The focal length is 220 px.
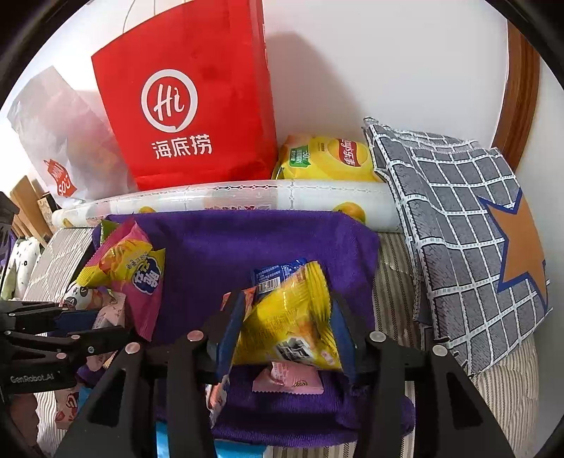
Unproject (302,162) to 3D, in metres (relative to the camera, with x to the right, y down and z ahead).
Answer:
(0.020, -0.101, 0.270)

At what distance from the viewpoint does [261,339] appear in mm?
92

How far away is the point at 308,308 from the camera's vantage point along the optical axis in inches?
3.38

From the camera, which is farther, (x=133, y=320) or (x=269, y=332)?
(x=133, y=320)

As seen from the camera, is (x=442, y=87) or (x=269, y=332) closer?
(x=269, y=332)

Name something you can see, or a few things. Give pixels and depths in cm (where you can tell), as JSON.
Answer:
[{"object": "checked cushion", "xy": [458, 228], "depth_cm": 18.3}, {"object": "yellow crisp bag", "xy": [328, 158], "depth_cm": 28.0}, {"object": "yellow packet", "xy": [293, 324], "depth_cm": 8.5}, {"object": "translucent bag", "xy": [53, 140]}, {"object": "small pink packet", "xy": [289, 379], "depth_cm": 12.8}, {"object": "white printed roll", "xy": [247, 197], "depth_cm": 22.7}]

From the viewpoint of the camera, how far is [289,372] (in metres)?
0.13

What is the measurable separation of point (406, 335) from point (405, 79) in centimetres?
36.0

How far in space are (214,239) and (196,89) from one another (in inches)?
6.78

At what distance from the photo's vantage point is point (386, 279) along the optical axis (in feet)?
0.69

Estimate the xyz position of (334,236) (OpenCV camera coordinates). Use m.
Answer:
(0.046, -0.003, 0.207)

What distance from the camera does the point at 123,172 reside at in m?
0.28

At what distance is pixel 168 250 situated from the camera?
9.13 inches

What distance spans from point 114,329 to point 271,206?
18.8 centimetres

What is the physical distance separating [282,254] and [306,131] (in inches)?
8.91

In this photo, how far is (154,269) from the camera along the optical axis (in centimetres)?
18.4

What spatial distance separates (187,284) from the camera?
20.4 centimetres

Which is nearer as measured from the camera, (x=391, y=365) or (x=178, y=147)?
(x=391, y=365)
